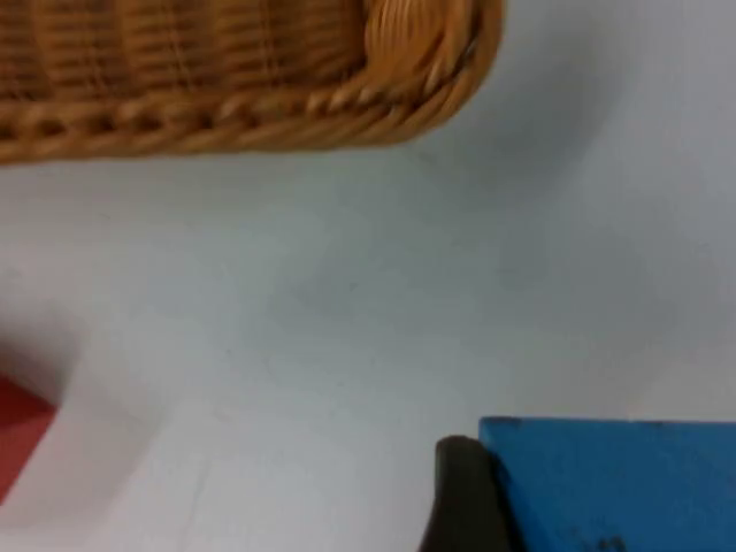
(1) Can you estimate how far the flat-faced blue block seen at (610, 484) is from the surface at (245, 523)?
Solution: 174 mm
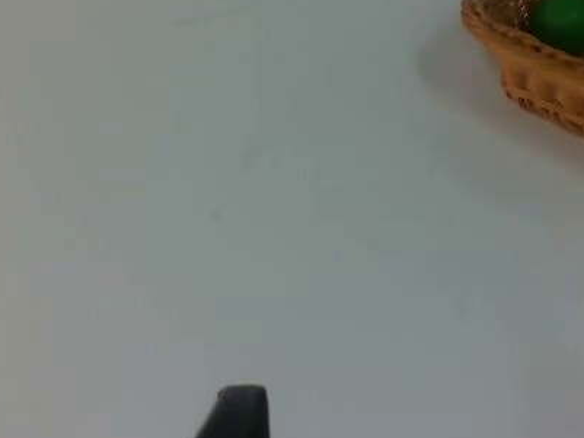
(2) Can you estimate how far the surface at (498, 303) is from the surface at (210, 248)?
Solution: 158 mm
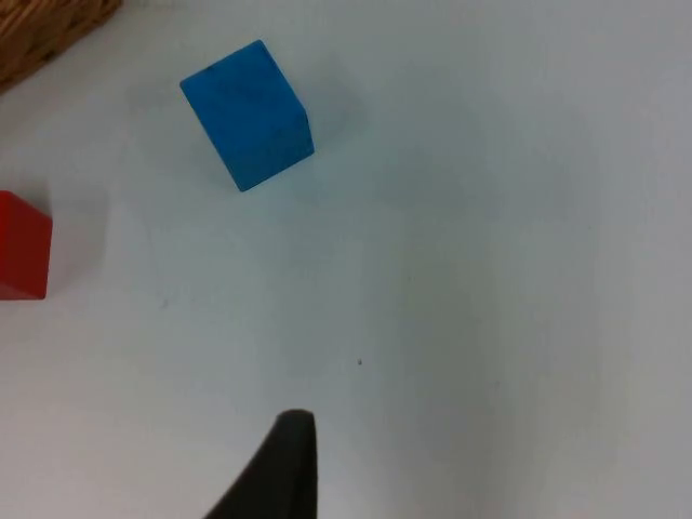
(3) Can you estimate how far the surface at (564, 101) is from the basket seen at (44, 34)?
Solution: 301 mm
